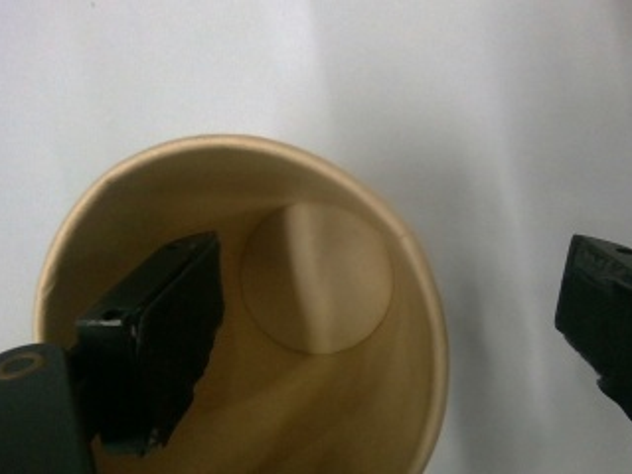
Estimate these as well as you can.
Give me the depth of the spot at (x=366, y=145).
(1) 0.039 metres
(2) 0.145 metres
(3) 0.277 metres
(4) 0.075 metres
(2)
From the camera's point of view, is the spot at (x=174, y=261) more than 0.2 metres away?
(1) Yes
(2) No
(2)
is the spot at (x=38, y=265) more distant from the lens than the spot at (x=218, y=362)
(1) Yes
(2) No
(1)
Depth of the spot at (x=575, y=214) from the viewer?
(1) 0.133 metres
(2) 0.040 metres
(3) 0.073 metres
(1)
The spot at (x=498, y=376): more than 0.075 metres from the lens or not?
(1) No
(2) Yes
(2)
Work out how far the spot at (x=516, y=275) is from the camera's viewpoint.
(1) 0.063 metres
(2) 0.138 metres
(2)
